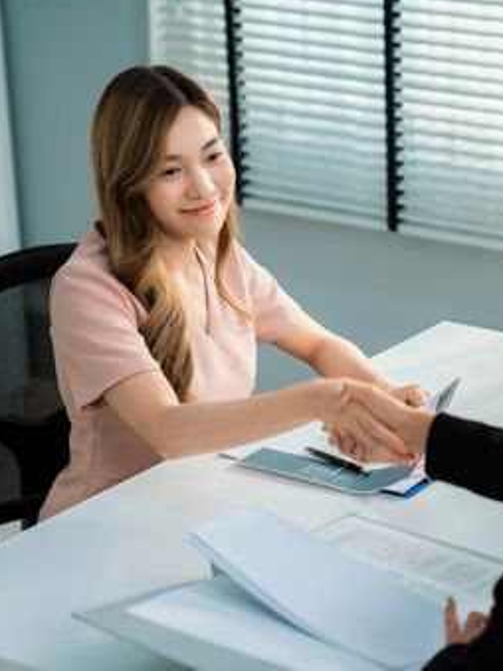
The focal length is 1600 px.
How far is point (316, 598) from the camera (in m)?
1.825
